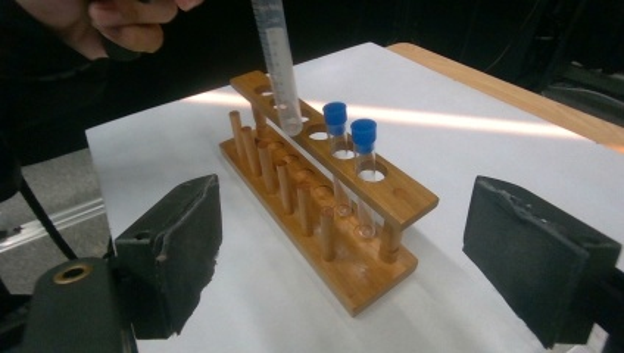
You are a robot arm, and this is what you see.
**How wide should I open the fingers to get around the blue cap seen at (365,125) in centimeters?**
around 1.5 cm

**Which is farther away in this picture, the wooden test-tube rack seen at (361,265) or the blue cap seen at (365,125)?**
the wooden test-tube rack

